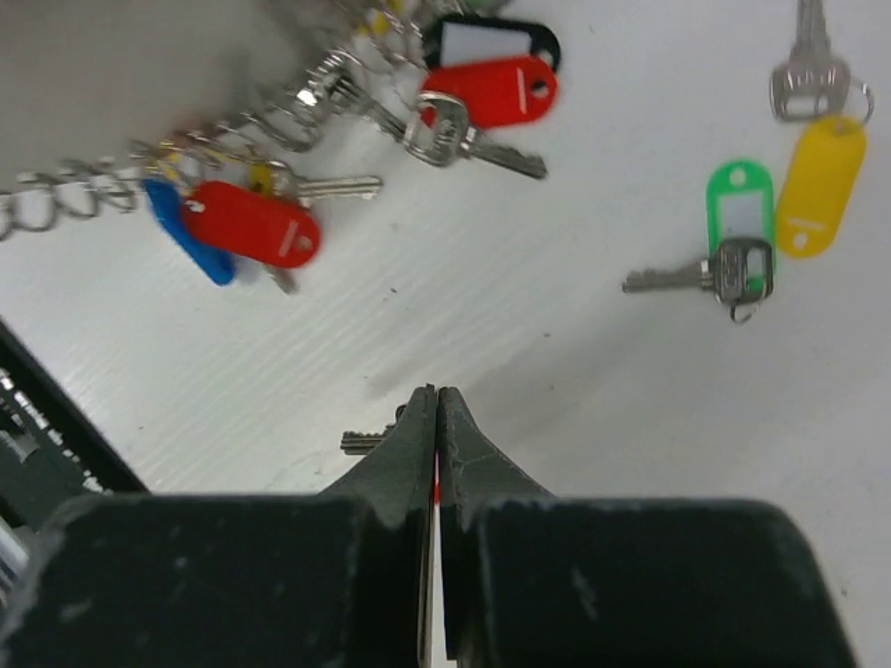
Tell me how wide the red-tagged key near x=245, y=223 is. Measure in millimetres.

23

